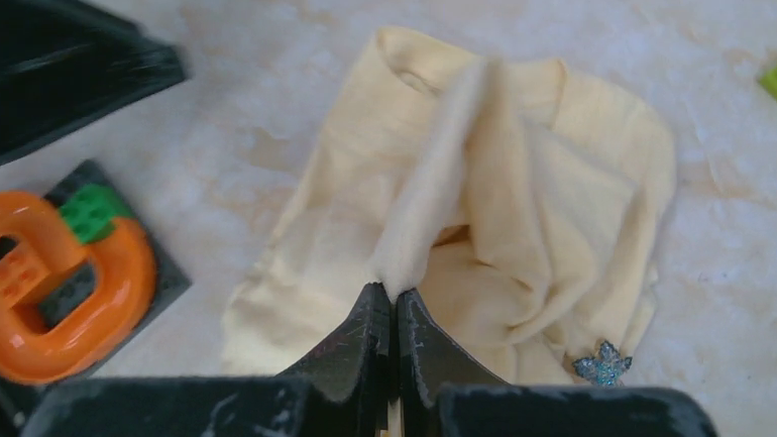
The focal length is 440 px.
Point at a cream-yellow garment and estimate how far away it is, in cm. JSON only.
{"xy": [510, 169], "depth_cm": 25.0}
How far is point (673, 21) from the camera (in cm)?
30.9
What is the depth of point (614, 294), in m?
0.269
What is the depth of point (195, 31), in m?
0.340
